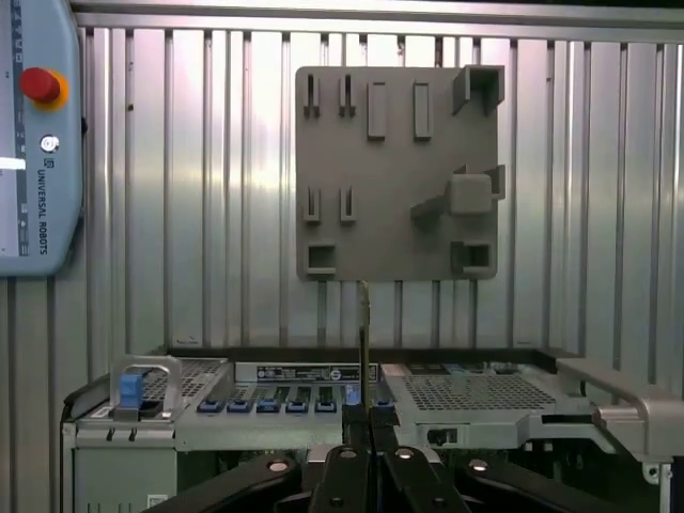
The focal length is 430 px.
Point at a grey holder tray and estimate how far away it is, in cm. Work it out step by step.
Location: (395, 172)
Endpoints: (400, 68), (401, 280)
Span in pixels = sqrt((401 - 400)**2 + (280 - 68)**2) = 212 px
Actual span ~ 21.7 cm
Distance from the camera = focal length * actual span / span in pixels = 430 * 21.7 / 212 = 44.0 cm
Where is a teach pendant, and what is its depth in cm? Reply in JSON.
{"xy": [32, 140], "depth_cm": 39.3}
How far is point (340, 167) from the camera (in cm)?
43.0
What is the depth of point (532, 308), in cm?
44.7
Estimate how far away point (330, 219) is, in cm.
43.1
